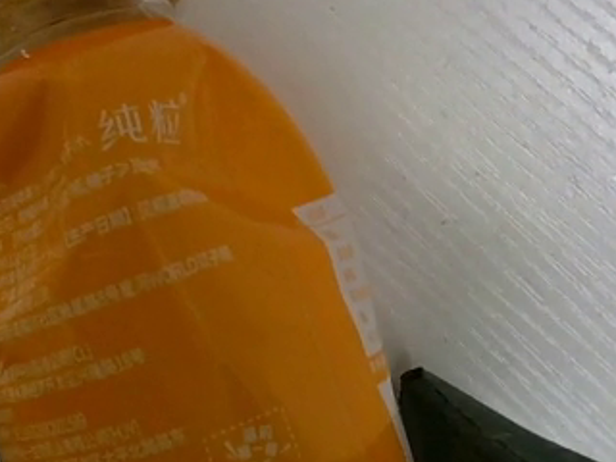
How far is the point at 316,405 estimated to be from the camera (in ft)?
0.350

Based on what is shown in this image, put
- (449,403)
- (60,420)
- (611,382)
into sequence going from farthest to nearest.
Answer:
(611,382) > (449,403) > (60,420)

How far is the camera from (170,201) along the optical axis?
10.2cm

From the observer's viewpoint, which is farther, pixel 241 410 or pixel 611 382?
pixel 611 382

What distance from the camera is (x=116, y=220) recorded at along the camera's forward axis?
0.328 feet

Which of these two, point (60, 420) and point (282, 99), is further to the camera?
point (282, 99)

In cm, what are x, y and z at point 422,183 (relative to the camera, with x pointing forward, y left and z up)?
(14.3, -2.0, 0.8)

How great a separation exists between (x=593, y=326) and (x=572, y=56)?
48 mm

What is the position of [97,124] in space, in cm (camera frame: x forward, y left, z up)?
(10.2, 2.9, 1.5)

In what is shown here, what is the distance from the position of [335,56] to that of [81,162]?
0.057 meters

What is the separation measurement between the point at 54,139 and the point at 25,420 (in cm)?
4.0

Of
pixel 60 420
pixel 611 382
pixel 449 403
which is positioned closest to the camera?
pixel 60 420

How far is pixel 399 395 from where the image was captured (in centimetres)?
15.1

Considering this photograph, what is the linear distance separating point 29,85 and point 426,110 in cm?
7.0

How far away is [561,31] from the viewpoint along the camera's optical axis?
0.136 m

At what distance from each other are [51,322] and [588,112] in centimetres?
9.6

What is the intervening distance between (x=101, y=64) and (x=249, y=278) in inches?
1.42

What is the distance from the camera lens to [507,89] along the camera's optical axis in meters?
0.139

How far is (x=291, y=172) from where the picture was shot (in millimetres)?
116

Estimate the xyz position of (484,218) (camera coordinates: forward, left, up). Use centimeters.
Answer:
(14.3, -3.1, 0.2)

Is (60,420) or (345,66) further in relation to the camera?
(345,66)

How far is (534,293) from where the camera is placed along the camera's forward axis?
0.145m

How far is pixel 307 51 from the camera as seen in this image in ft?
0.463
